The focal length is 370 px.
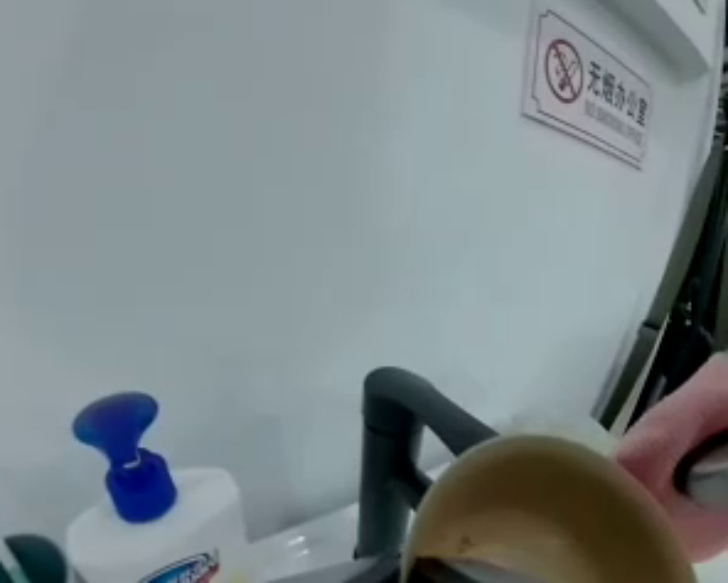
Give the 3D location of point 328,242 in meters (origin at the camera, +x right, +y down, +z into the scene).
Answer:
(-0.026, -0.037, 0.280)

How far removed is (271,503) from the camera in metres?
0.298

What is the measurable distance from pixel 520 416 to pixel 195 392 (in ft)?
1.229

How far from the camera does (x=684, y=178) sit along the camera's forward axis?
1.562 ft

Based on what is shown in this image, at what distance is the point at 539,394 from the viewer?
0.442 meters

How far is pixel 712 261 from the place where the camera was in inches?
17.52

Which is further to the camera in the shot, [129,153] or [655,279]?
[655,279]

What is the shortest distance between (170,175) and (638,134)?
0.532 metres

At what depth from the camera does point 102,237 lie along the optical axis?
209mm

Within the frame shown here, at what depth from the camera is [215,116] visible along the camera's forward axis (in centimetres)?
22.6

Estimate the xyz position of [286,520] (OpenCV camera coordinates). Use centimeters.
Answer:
(-7.9, 21.4, 30.8)

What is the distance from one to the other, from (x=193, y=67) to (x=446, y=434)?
25.5 cm

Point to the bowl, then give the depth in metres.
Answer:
(557, 527), 0.112 metres

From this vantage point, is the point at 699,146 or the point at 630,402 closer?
the point at 699,146

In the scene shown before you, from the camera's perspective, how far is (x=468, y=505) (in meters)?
0.111

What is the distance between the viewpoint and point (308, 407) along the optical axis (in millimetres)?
299

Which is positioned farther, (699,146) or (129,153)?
(699,146)

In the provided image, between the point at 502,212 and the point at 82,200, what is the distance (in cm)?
33.1
